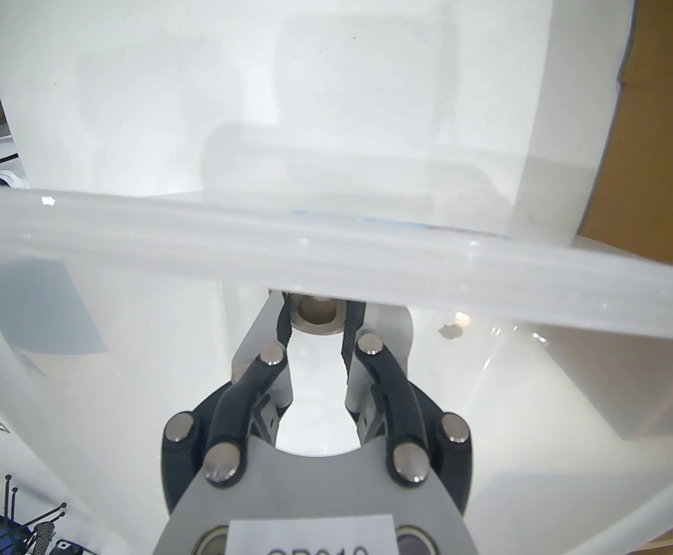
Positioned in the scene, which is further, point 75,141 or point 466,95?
point 75,141

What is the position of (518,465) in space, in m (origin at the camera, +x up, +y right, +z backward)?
(-0.172, 0.177, -0.220)

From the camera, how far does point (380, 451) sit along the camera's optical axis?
0.060 m

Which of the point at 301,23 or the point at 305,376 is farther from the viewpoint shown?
the point at 305,376

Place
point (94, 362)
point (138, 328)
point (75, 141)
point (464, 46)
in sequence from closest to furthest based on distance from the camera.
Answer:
point (464, 46) < point (75, 141) < point (138, 328) < point (94, 362)

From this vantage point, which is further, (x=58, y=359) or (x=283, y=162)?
(x=58, y=359)

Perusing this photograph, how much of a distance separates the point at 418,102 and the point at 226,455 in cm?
14.1

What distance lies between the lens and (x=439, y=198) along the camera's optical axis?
0.122 metres

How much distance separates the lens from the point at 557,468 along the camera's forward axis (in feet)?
0.717

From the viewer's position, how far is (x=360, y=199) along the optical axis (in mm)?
125

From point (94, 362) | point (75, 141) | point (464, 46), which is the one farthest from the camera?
point (94, 362)

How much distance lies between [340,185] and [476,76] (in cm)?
7.5

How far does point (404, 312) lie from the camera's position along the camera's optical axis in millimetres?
96

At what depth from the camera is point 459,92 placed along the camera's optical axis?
10.1 centimetres

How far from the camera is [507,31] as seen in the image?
0.089 metres

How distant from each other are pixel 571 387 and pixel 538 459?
0.098m

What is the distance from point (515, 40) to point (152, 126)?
0.549 feet

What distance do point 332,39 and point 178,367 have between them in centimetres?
22.5

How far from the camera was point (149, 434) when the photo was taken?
0.246m

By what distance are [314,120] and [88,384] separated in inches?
11.32

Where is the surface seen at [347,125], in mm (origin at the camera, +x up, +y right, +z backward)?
(70, 9, -111)

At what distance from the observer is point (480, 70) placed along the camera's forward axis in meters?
0.097

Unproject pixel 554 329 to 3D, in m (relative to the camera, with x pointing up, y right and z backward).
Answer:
(-0.030, 0.140, -0.147)
